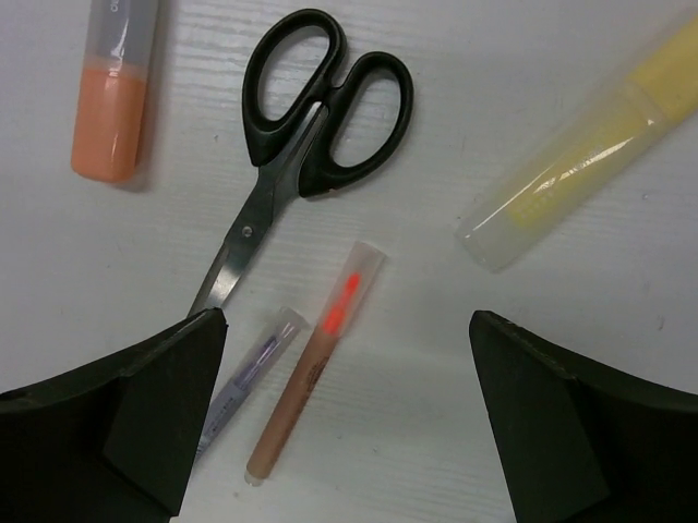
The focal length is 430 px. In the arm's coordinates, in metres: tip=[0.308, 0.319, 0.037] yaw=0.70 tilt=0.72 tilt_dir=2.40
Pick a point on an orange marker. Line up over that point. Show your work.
Orange marker: pixel (364, 260)
Spot straight below the gripper: (354, 299)
Gap right in the image ~ 0.005 m
Gap up in the image ~ 0.017 m
Image right, in the arm's axes = (cos(yaw), sin(yaw)) = (cos(0.70), sin(0.70)) = (0.765, 0.644)
Image up, in the arm's axes = (-sin(yaw), cos(yaw)) = (-0.644, 0.765)
Move = gap right * image right + gap up * image up = 0.005 * (0.765, 0.644) + 0.017 * (-0.644, 0.765) = (-0.007, 0.016) m
Goal = tip + move = (0.308, 0.319) + (-0.007, 0.016) = (0.301, 0.335) m
Distance to move = sqrt((-0.007)**2 + 0.016**2) = 0.017 m
Lined up before moving (within 0.02 m)? 0.017 < 0.02, so yes
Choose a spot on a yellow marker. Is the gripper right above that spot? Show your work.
Yellow marker: pixel (656, 98)
Spot straight below the gripper: (354, 299)
Gap right in the image ~ 0.103 m
Gap up in the image ~ 0.074 m
Image right, in the arm's axes = (cos(yaw), sin(yaw)) = (cos(0.70), sin(0.70)) = (0.765, 0.644)
Image up, in the arm's axes = (-sin(yaw), cos(yaw)) = (-0.644, 0.765)
Move = gap right * image right + gap up * image up = 0.103 * (0.765, 0.644) + 0.074 * (-0.644, 0.765) = (0.031, 0.123) m
Goal = tip + move = (0.308, 0.319) + (0.031, 0.123) = (0.339, 0.442) m
Distance to move = sqrt(0.031**2 + 0.123**2) = 0.127 m
Lined up (within 0.02 m)? 0.127 >= 0.02, so no
